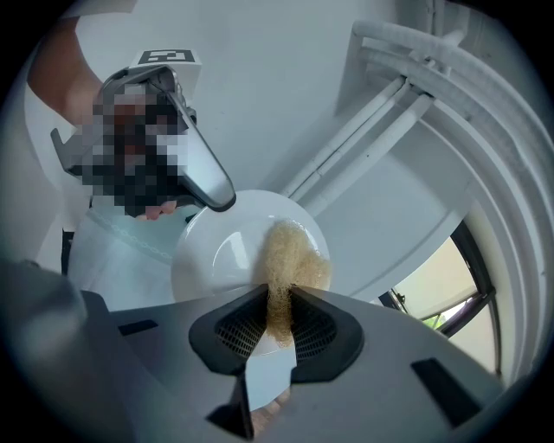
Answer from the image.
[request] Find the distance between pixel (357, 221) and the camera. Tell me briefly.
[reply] I'd estimate 71.7cm.
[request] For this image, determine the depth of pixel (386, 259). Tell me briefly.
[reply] About 61.7cm.
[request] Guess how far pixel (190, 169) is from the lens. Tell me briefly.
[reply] About 7.4cm from the camera.
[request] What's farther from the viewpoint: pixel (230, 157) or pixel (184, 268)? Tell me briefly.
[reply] Pixel (230, 157) is farther.
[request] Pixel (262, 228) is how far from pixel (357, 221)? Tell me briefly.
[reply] Just about 77.9cm.
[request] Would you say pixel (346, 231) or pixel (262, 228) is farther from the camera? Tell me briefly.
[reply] I'd go with pixel (346, 231).
